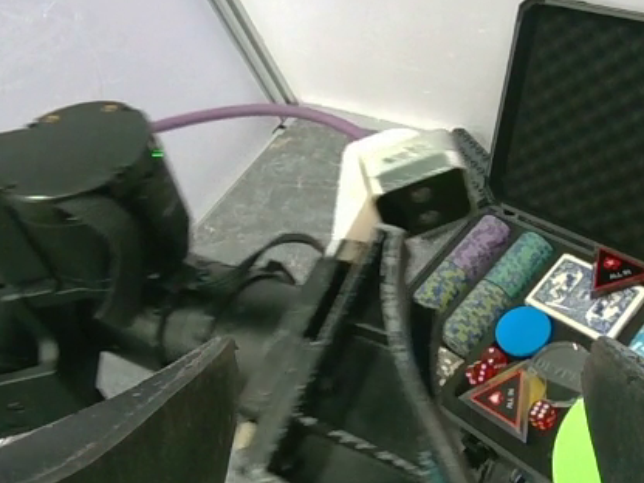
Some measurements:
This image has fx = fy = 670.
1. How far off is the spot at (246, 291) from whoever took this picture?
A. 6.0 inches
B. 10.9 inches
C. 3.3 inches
B.
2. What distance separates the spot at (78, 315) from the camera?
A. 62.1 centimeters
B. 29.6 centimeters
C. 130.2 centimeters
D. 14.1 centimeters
B.
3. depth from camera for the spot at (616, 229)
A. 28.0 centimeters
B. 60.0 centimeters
B.
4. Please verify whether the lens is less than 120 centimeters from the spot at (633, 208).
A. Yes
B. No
A.
